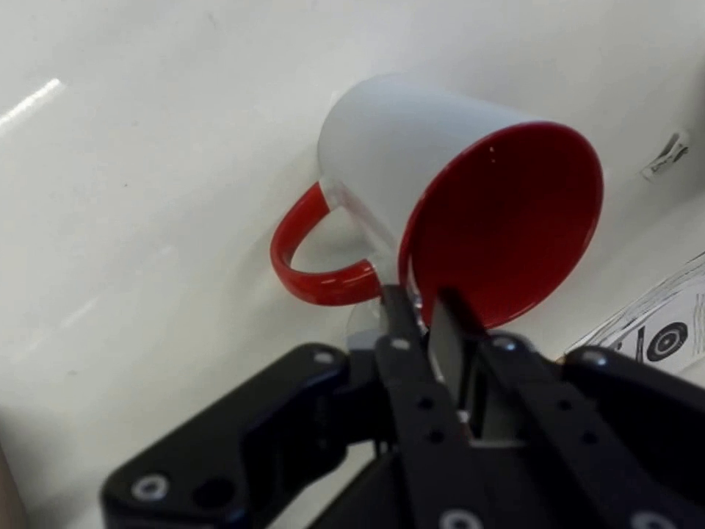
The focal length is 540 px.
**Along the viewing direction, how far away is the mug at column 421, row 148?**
Estimated at 0.198 meters.

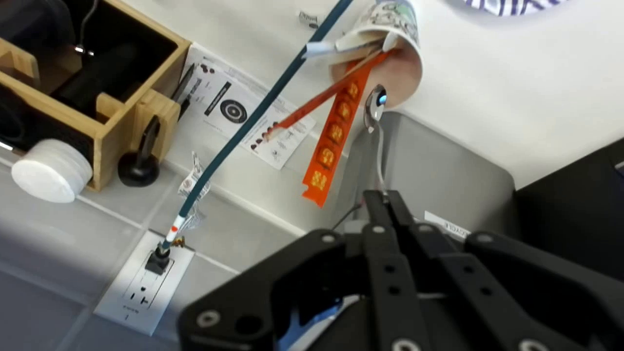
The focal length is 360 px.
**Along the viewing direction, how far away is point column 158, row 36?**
Estimated at 0.481 meters.

